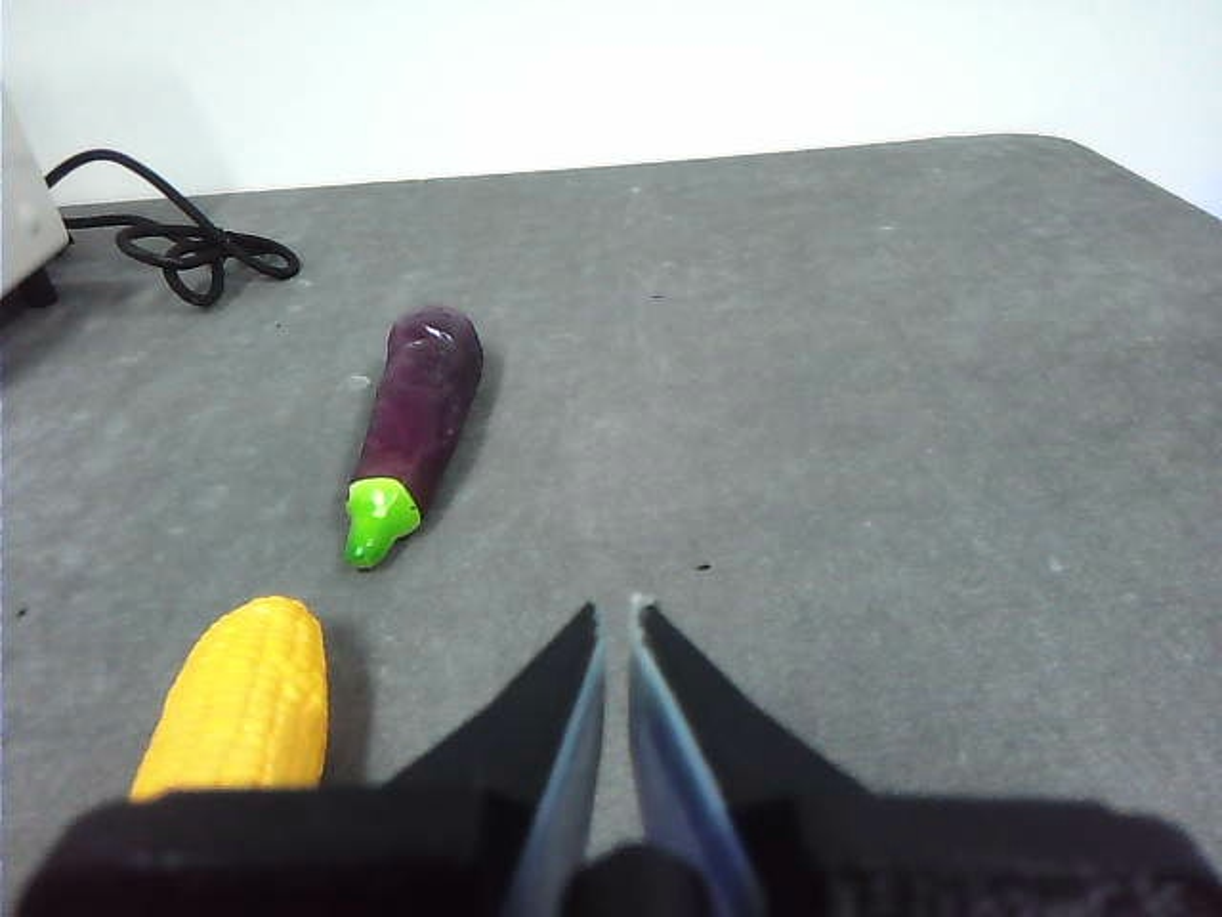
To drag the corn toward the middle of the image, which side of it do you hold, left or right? Right.
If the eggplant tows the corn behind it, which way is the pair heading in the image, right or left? Right.
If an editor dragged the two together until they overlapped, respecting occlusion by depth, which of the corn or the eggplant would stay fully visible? The corn.
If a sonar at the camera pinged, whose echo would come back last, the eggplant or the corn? The eggplant.
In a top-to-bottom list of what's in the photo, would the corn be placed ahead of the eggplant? No.
